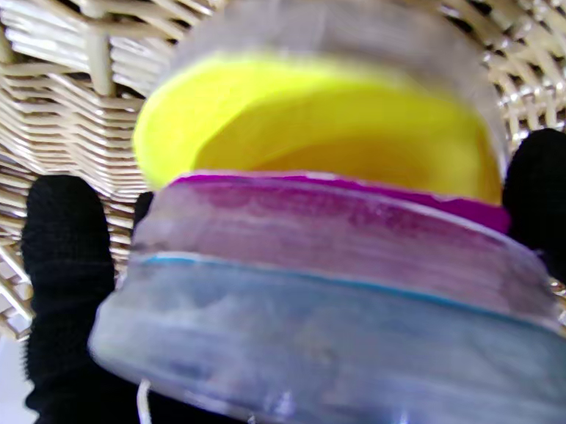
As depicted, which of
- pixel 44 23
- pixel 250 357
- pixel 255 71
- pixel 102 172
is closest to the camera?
pixel 250 357

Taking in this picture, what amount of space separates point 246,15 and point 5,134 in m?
0.096

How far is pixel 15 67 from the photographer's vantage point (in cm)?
10.3

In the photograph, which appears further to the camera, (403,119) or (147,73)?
(147,73)

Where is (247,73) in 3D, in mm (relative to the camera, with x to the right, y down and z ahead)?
(-6, -24, 70)

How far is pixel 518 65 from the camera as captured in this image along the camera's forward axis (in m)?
0.102

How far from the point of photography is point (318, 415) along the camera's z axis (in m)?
0.045

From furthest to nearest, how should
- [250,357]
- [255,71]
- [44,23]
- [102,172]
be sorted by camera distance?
[102,172]
[44,23]
[255,71]
[250,357]

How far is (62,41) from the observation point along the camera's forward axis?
0.098m

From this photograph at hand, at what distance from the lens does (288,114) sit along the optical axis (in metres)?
0.071

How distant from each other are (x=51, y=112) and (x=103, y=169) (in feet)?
0.085

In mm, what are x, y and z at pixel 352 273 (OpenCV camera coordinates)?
(9, 8, 51)

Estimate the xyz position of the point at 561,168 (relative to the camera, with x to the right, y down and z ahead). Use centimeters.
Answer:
(4.6, -0.7, 6.7)

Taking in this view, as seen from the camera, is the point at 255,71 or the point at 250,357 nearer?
the point at 250,357

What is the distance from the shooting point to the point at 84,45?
97 millimetres

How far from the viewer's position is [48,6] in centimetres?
8.9

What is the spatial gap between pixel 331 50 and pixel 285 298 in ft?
0.139

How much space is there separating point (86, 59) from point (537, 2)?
0.106 m

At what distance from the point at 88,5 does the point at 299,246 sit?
7.5cm

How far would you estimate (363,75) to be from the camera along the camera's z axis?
66 mm

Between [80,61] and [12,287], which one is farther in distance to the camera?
[12,287]

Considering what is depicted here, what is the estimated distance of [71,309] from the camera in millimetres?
81
